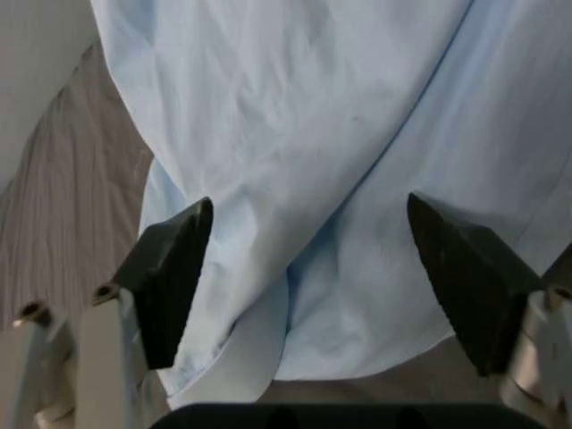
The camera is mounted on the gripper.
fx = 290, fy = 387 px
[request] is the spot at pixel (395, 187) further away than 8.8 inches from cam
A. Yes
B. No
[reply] B. No
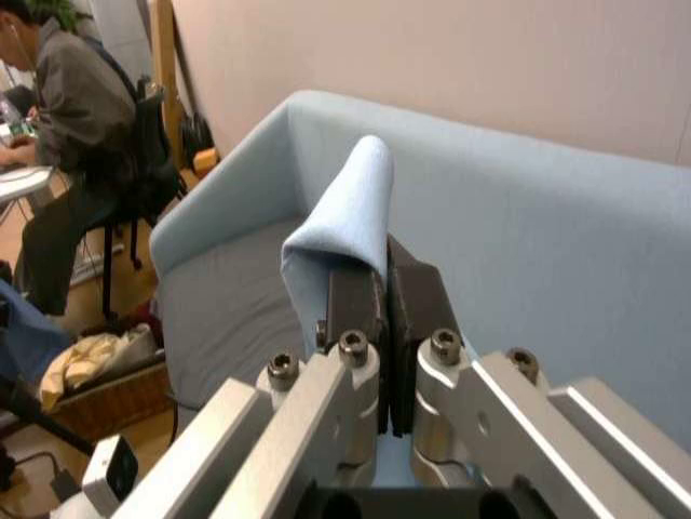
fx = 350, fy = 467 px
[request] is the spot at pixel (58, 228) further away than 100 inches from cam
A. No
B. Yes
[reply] A. No
